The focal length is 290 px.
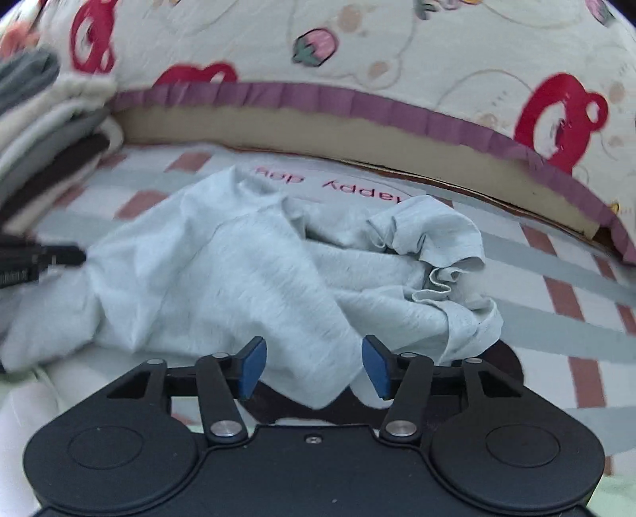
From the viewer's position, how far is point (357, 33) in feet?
1.070

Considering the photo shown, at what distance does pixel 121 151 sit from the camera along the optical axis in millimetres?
491

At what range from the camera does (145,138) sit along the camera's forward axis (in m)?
0.515

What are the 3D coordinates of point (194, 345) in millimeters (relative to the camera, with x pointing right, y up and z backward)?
(-84, -51, -194)

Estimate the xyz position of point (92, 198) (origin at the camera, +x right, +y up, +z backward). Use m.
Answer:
(-0.361, 0.125, -0.375)

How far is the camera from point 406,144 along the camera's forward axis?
0.438 meters

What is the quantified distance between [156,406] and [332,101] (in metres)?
0.474

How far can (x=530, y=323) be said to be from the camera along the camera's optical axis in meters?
0.266

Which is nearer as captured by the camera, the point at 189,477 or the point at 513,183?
the point at 189,477

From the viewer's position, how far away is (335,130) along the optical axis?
0.450 m

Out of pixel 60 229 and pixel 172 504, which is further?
pixel 60 229

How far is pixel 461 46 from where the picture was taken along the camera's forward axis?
0.297m

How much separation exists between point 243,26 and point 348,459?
0.537m

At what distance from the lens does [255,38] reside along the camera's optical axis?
0.354 metres

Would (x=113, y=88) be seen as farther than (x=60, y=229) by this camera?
Yes

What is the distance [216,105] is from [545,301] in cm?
60.3

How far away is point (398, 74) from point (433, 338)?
0.392 meters

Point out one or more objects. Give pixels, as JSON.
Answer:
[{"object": "light grey garment", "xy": [238, 278]}]
